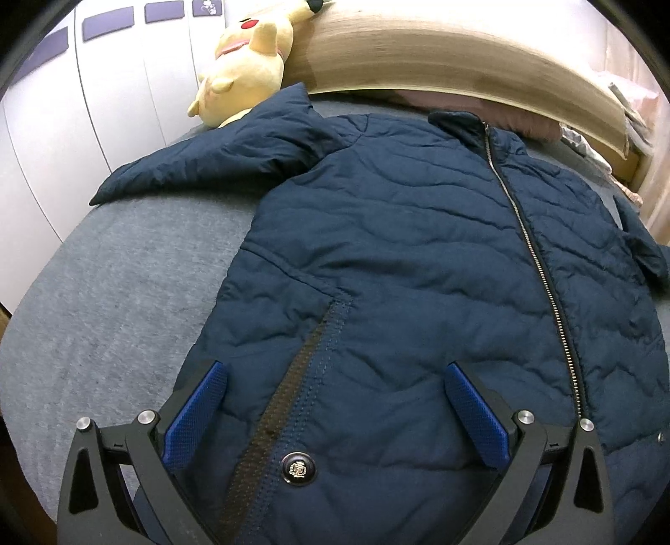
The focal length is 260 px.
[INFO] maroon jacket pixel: no maroon jacket in view
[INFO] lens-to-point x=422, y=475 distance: 7.3cm
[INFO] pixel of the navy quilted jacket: x=398, y=235
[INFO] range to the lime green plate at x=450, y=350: not in the image
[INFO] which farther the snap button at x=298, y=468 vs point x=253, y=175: point x=253, y=175
